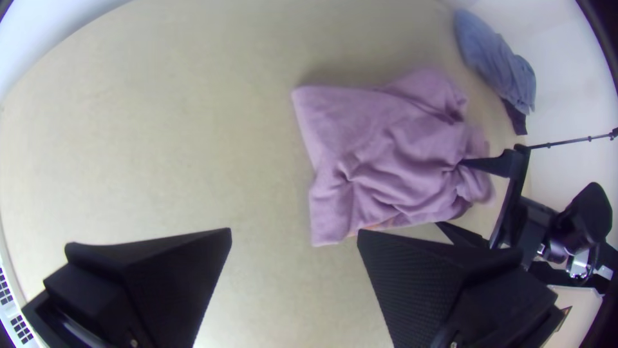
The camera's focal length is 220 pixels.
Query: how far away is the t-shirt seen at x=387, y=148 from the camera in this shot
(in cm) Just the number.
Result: 19.2
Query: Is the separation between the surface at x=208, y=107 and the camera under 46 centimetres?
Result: yes
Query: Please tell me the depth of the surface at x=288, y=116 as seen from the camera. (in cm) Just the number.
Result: 20.4
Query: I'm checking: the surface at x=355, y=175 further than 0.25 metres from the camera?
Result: no
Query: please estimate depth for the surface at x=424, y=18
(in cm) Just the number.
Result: 27.7
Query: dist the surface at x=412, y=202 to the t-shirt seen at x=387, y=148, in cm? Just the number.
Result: 6.1
